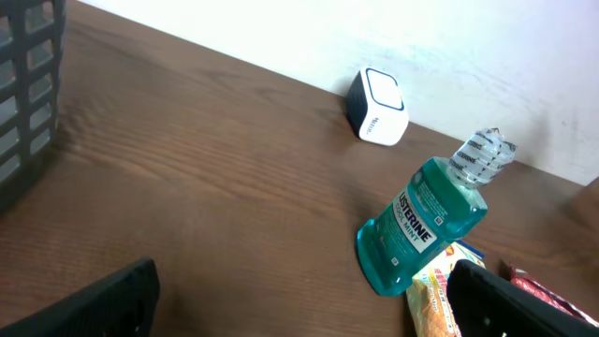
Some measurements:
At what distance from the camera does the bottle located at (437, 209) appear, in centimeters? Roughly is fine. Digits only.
24
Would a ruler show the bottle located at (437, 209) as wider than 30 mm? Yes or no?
yes
